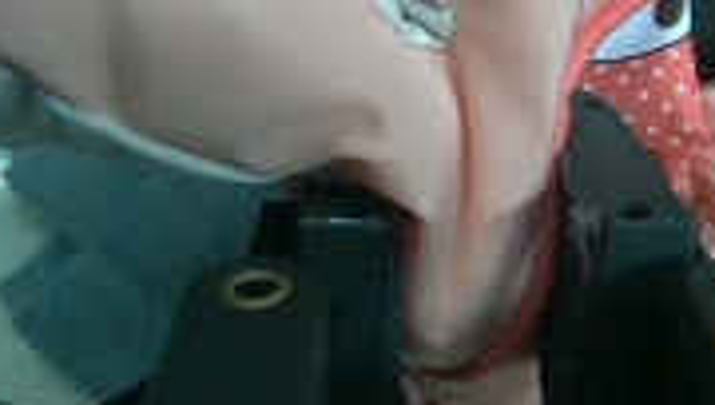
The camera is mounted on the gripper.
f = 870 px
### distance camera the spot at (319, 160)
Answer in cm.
8.0 centimeters

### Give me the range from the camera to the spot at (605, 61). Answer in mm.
94 millimeters

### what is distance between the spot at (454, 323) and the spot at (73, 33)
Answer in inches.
1.9 inches

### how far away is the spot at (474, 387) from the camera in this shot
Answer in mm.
100 millimeters

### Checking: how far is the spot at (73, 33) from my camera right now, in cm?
7.1 centimeters

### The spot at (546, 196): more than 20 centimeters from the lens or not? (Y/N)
N

